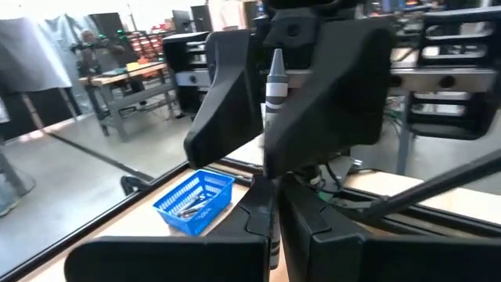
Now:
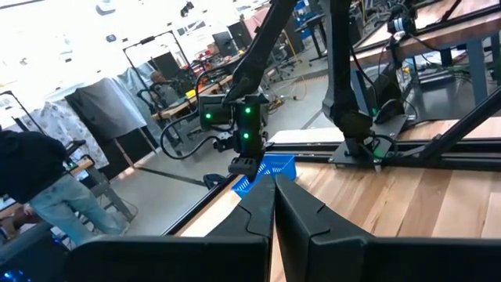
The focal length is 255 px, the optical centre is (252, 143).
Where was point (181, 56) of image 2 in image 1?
[130, 22]
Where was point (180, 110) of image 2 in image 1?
[116, 81]
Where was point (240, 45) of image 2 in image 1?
[198, 30]
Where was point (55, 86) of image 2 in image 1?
out of view
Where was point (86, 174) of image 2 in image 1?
out of view
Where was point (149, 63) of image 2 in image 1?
[90, 17]
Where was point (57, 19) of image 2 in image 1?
out of view
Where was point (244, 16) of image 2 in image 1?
[209, 1]
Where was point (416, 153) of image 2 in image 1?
[360, 209]
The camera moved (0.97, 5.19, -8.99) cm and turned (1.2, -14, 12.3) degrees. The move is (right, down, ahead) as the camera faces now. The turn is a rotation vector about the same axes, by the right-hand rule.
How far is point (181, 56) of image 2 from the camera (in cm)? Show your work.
Match in image 1: (130, 22)
Lens distortion: small
Without the rotation = (130, 22) rotated by (-1.2, 14, -12.3) degrees = (181, 58)
Disparity in y = 58 - 56 = 2 px, too small to triangulate
Depth ~ 459.1 cm
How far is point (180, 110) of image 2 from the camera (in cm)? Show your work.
Match in image 1: (116, 81)
Lens distortion: small
Without the rotation = (116, 81) rotated by (-1.2, 14, -12.3) degrees = (180, 113)
Disparity in y = 113 - 110 = 3 px, too small to triangulate
Depth ~ 354.0 cm
